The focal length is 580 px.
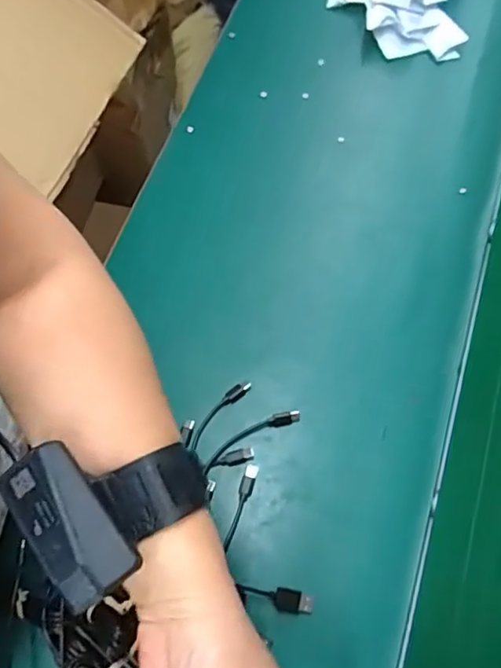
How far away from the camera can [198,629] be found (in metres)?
0.256

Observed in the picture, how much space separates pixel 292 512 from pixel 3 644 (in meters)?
0.229

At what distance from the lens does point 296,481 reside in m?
0.477

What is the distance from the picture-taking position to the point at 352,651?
1.416 ft

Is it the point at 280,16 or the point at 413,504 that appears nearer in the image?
the point at 413,504

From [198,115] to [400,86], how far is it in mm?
240

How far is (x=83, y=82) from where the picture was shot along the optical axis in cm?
79.7

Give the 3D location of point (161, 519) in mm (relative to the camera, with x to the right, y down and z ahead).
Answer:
(-41, 88, 276)

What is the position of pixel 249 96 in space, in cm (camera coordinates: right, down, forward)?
(0.3, -26.4, 65.8)

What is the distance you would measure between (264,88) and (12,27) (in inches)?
14.49

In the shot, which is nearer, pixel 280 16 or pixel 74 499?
pixel 74 499

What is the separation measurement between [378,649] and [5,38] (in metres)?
0.837

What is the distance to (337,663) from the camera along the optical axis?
0.430 metres

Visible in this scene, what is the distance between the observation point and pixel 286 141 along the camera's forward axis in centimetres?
63.7

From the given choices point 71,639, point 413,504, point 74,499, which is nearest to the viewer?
point 74,499

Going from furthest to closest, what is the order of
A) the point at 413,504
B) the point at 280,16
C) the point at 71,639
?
the point at 280,16
the point at 413,504
the point at 71,639

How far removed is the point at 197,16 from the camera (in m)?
1.567

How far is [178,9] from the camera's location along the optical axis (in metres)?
1.529

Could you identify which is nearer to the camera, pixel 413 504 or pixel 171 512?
pixel 171 512

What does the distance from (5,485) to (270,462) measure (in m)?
0.261

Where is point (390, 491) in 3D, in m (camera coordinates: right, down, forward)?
(0.118, 0.131, 0.467)

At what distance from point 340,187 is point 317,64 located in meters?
0.172

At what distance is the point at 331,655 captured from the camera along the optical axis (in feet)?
1.416
